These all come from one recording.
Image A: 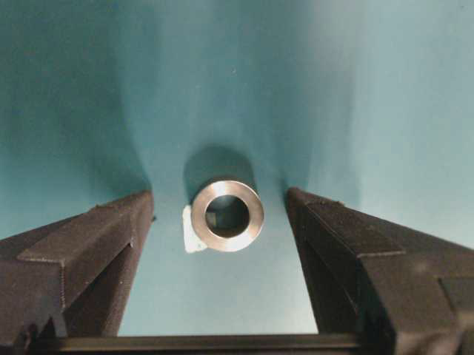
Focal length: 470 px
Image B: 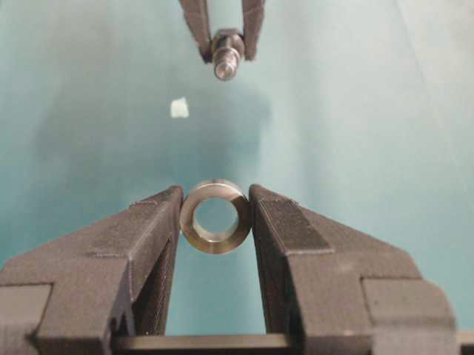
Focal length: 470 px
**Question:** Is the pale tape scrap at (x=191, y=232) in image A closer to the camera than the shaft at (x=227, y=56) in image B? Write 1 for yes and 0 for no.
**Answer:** 1

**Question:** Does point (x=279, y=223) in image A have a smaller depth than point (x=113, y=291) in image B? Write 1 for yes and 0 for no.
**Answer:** 0

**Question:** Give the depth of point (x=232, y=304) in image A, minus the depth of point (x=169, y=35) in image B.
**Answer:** -17.8 cm.

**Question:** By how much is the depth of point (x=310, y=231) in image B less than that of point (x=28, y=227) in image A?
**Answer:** 4.8 cm.

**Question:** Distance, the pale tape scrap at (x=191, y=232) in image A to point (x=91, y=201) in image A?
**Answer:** Roughly 3.5 cm.

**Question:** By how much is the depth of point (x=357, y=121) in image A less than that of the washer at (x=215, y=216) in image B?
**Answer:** 13.1 cm.

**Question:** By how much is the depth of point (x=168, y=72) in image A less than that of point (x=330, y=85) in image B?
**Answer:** 17.8 cm.

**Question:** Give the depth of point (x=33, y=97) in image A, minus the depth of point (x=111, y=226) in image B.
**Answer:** 3.5 cm.

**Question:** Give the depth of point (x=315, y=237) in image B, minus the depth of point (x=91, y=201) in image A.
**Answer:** -5.1 cm.

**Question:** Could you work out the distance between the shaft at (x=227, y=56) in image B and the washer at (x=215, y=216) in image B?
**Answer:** Roughly 10.9 cm.

